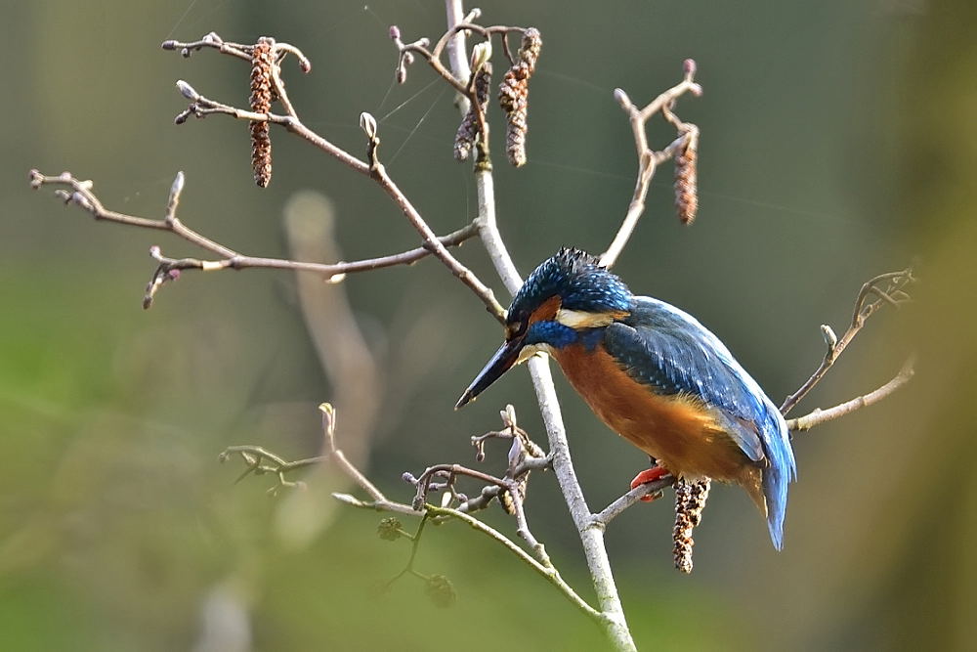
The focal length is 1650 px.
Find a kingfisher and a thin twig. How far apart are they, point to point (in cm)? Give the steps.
Kingfisher: pixel (649, 379), depth ≈ 64.6 cm
Thin twig: pixel (218, 248), depth ≈ 58.4 cm
Offset across the image ≈ 16.5 cm
Depth offset = 64.6 − 58.4 = 6.2 cm
Straight-line distance = √(offset across the image² + depth offset²) = √(16.5² + 6.2²) = 17.6 cm
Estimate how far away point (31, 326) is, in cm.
36.1
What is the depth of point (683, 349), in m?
0.65
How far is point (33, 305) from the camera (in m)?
0.36
